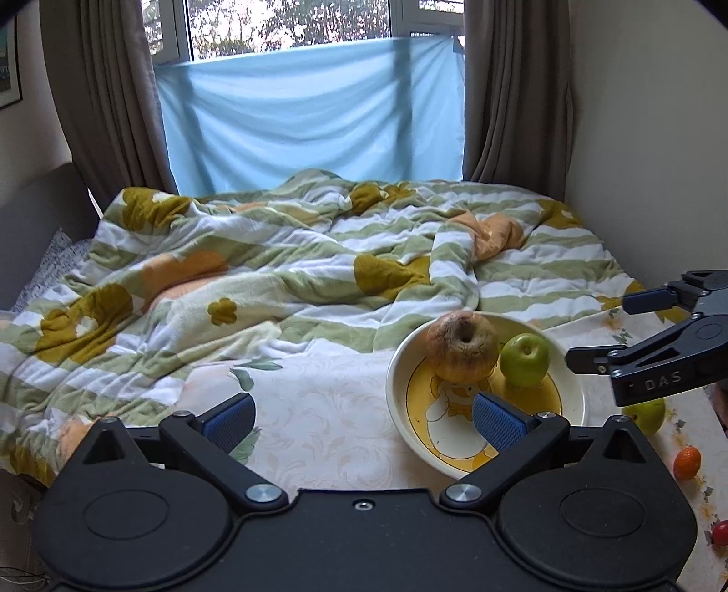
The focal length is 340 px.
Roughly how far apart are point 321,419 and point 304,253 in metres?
0.572

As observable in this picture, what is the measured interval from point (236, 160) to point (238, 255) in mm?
760

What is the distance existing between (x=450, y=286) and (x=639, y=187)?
80.0 centimetres

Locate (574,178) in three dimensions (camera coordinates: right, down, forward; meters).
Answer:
(0.857, -0.568, 1.102)

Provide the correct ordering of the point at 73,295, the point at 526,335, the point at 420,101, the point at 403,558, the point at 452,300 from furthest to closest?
1. the point at 420,101
2. the point at 73,295
3. the point at 452,300
4. the point at 526,335
5. the point at 403,558

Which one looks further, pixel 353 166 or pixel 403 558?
pixel 353 166

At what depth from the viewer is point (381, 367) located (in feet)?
1.196

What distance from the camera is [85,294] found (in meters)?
0.711

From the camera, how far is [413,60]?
1088 millimetres

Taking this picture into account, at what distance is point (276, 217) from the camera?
0.887 metres

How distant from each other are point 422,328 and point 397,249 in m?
0.549

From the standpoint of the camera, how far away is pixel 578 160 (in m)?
1.044

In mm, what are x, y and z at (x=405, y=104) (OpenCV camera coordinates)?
(176, -899, 1222)

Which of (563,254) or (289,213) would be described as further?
(289,213)

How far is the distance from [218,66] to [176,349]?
3.890ft

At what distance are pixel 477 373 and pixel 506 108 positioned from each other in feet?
4.094

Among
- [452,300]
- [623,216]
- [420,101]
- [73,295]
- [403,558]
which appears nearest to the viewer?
[403,558]

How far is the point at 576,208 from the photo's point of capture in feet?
3.746

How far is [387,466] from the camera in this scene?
27.8 centimetres

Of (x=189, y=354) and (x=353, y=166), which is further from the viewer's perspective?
(x=353, y=166)

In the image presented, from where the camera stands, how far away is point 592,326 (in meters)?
0.390

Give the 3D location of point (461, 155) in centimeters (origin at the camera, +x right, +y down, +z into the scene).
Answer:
(44.7, -74.5, 139.4)

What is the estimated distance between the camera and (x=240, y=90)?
111.1cm
